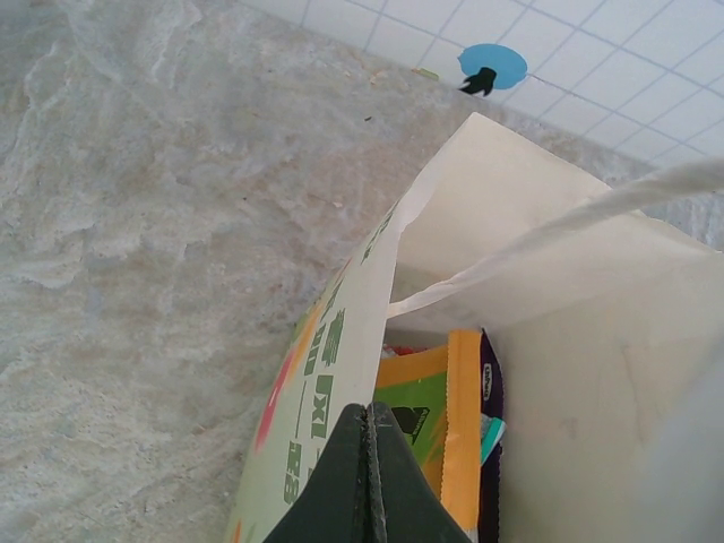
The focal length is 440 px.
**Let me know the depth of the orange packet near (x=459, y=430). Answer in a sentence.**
In camera coordinates, the orange packet near (x=459, y=430) has a depth of 0.166 metres.

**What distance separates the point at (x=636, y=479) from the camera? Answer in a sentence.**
The distance from the camera to the point at (x=636, y=479) is 0.171 metres.

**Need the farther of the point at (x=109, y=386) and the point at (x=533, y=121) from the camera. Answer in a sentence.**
Between the point at (x=533, y=121) and the point at (x=109, y=386), the one that lies farther from the camera is the point at (x=533, y=121).

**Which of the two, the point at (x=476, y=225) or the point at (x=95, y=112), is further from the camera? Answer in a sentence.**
Between the point at (x=476, y=225) and the point at (x=95, y=112), the greater distance from the camera belongs to the point at (x=95, y=112).

